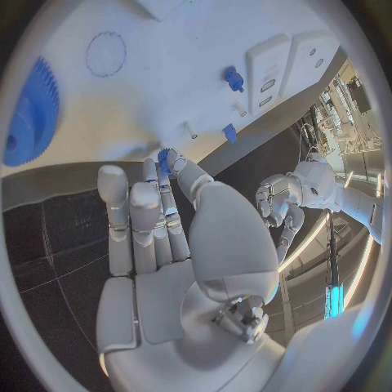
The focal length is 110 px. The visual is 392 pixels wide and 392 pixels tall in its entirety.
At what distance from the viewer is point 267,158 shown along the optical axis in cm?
55.1

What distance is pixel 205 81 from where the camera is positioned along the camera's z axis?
0.080 meters

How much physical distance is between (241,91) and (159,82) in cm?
7.2

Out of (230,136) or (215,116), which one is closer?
(215,116)

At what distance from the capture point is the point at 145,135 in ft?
0.353

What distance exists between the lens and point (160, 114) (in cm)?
9.3

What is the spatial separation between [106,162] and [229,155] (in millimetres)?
400

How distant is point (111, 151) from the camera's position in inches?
3.79

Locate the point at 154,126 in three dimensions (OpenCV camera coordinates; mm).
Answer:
(-41, -58, 104)

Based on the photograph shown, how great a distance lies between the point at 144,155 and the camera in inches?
5.48

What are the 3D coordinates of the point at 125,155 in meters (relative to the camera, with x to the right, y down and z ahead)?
(-0.082, -0.039, 0.117)

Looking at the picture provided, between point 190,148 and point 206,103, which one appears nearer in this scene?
point 206,103

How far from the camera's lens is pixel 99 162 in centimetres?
9.6

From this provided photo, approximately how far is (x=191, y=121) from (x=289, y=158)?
0.686 meters

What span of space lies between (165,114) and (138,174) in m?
0.117

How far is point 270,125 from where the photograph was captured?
277 mm

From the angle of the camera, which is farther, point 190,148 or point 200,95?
point 190,148

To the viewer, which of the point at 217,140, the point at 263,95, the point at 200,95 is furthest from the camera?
the point at 217,140

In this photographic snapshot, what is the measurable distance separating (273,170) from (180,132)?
660 mm

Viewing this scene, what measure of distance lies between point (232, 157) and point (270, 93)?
350mm

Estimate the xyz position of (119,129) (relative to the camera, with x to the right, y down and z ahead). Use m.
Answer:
(-0.066, -0.048, 0.080)

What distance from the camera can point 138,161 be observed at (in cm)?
14.4

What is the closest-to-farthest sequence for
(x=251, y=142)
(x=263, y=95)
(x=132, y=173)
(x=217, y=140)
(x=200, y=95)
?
(x=200, y=95), (x=263, y=95), (x=132, y=173), (x=217, y=140), (x=251, y=142)
